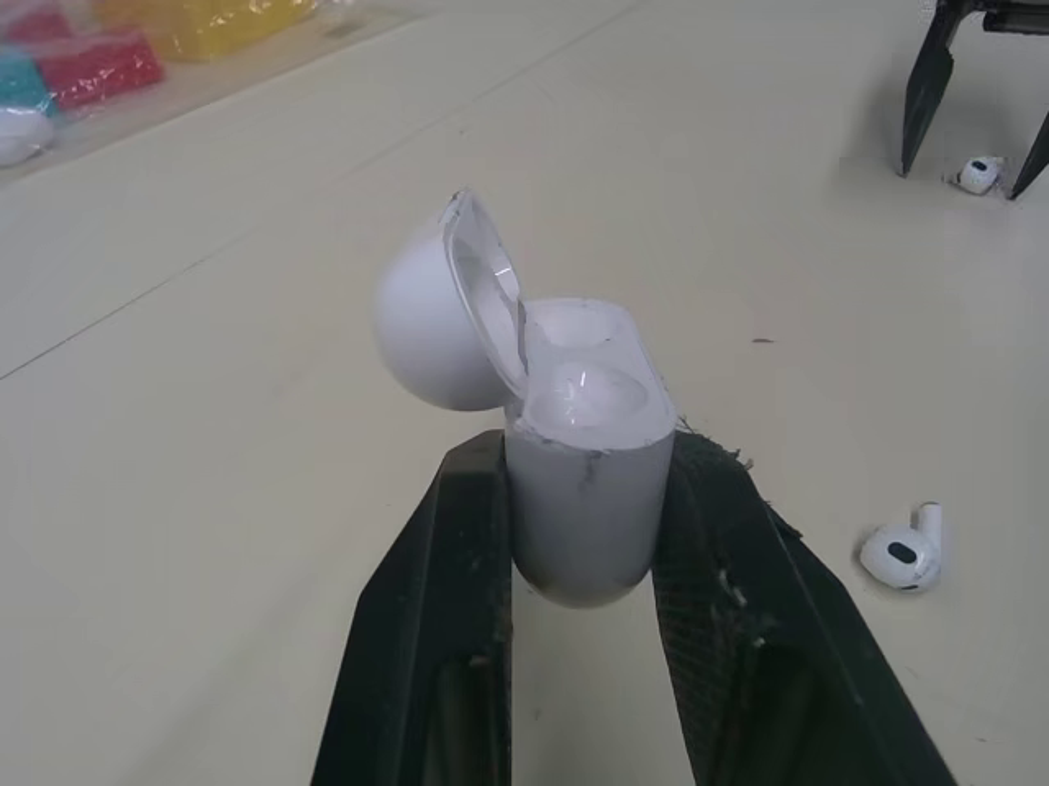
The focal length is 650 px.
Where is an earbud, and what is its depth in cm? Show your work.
Position in the image: (897, 555)
Edges: (863, 545), (940, 548)
Size in the image = sqrt((940 - 863)^2 + (548 - 545)^2) = 77 px
True size ≈ 2.0 cm
Distance from the camera = focal length * true size / size in the image = 650 * 2.0 / 77 = 16.9 cm
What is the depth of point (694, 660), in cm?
6.9
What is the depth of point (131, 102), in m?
0.431
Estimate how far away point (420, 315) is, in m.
0.076
